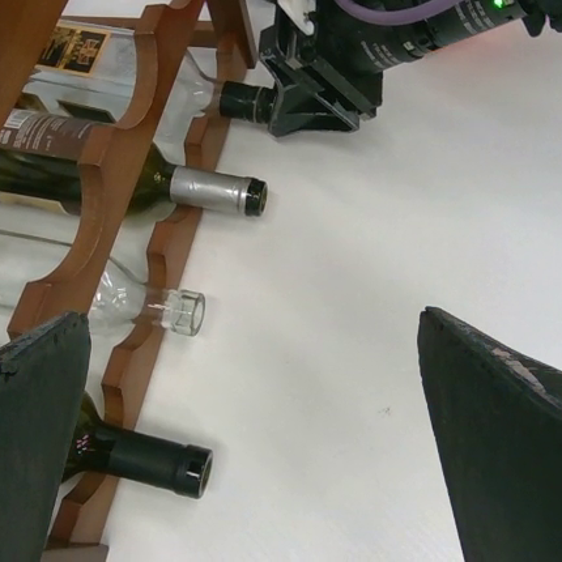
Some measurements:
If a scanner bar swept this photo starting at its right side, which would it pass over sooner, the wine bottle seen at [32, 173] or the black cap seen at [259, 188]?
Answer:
The black cap.
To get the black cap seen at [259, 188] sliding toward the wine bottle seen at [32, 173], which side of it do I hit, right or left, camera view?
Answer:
Right.
